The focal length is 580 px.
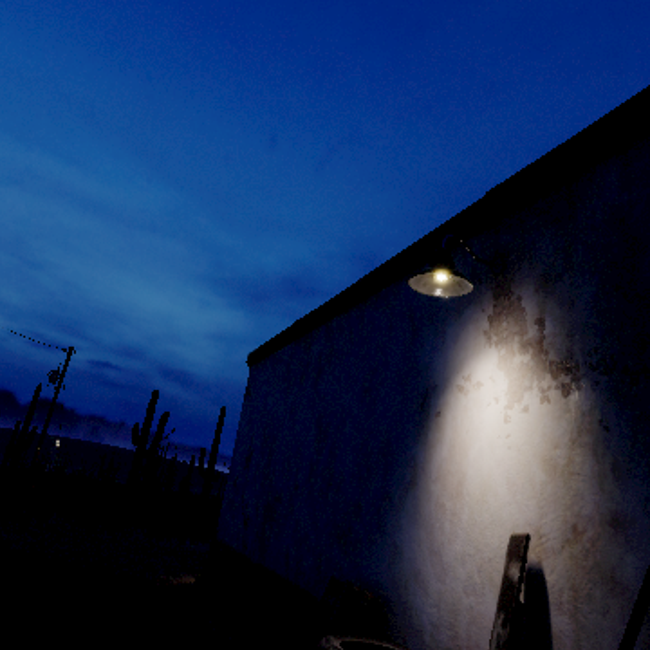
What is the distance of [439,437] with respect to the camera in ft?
15.5

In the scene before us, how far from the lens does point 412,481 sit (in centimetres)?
497

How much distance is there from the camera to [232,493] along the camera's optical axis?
10640 millimetres

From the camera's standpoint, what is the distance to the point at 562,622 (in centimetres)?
324

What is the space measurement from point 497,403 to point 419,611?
1655 millimetres

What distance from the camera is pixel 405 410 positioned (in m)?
5.36

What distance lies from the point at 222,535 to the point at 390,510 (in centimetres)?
613

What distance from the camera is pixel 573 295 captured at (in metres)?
3.65

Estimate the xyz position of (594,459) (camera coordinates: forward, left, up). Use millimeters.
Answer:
(3242, -1473, -717)

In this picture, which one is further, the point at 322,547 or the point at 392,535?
the point at 322,547

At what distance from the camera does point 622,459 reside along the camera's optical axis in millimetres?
3077

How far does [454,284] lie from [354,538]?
9.15 feet

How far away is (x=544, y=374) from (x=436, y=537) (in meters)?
1.56

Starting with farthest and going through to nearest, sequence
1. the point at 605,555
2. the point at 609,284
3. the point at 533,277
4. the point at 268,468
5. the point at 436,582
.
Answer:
the point at 268,468 > the point at 436,582 > the point at 533,277 > the point at 609,284 > the point at 605,555

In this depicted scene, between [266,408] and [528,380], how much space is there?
6.51m

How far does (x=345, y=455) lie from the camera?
20.9 ft

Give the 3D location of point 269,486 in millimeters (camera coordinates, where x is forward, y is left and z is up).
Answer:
(8636, 781, -2290)

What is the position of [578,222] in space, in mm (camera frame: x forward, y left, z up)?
(3732, -1667, 677)

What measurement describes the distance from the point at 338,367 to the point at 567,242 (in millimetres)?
3840

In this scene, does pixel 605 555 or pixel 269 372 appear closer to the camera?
pixel 605 555

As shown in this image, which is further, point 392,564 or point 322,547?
point 322,547

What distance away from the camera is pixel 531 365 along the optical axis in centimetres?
388

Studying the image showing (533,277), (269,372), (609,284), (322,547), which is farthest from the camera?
(269,372)
